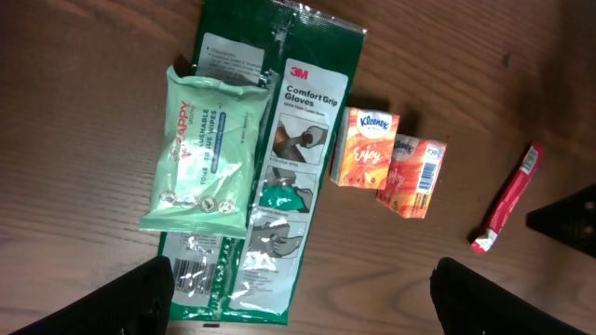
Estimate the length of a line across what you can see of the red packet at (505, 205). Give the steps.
Actual size ~ 15.8 cm
Edges: (476, 253), (541, 146)
Apparent size = sqrt((541 - 476)**2 + (253 - 146)**2) = 125 px
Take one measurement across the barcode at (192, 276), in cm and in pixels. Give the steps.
Actual size ~ 3.0 cm
Edges: (191, 292), (195, 261)
Apparent size = sqrt((195 - 191)**2 + (292 - 261)**2) = 31 px
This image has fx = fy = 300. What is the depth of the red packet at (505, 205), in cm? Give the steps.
Distance from the camera = focal length * actual size / apparent size = 300 * 15.8 / 125 = 37.9 cm
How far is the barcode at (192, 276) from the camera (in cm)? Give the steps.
Distance from the camera = focal length * actual size / apparent size = 300 * 3.0 / 31 = 29.0 cm
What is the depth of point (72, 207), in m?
0.25
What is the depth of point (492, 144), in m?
0.36
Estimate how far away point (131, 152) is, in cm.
25.1
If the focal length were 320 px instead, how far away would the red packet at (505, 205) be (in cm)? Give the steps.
Distance from the camera = focal length * actual size / apparent size = 320 * 15.8 / 125 = 40.4 cm
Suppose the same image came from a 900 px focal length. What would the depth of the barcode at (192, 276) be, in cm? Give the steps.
Distance from the camera = focal length * actual size / apparent size = 900 * 3.0 / 31 = 87.1 cm
